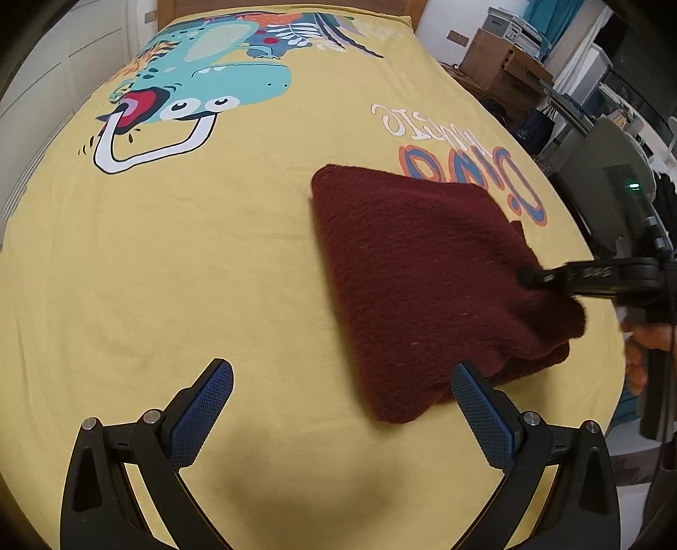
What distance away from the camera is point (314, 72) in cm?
47.1

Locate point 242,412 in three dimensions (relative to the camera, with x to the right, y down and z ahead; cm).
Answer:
(-7.9, 10.4, 18.3)

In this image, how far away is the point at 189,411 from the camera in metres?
0.070

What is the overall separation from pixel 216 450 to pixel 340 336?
15.2 centimetres

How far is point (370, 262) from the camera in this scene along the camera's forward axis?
205 mm

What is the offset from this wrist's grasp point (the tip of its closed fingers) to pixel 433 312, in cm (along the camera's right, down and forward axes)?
(7.1, -1.3, 5.9)

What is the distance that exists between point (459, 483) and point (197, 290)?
0.324 metres

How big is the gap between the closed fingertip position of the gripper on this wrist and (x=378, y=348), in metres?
0.065

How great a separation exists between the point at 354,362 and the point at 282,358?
0.061m

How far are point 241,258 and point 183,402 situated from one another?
0.183m

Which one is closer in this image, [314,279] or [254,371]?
[254,371]

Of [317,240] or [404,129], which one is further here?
[404,129]

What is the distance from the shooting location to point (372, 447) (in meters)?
0.191

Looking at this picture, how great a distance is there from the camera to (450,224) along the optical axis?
8.43 inches

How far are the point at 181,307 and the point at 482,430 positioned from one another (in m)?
0.242

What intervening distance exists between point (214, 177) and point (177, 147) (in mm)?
112

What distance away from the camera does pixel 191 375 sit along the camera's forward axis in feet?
0.618

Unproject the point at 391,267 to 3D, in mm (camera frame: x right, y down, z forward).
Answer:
(41, -13, 202)

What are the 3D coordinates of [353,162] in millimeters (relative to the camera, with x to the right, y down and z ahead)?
(20, -164, 324)

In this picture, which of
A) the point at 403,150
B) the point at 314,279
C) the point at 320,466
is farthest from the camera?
the point at 403,150

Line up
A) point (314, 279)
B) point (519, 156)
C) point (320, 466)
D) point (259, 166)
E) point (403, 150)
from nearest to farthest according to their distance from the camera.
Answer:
point (320, 466) → point (314, 279) → point (259, 166) → point (403, 150) → point (519, 156)

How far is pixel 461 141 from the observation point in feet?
1.436

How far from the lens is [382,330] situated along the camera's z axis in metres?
0.189

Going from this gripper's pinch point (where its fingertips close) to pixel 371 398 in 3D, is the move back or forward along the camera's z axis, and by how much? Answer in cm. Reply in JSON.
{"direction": "forward", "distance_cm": 5.9}

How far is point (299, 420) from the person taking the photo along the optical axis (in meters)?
0.190

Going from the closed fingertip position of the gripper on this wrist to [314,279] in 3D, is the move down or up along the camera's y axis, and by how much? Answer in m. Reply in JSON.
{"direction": "up", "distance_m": 0.040}

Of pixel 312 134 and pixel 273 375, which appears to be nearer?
pixel 273 375
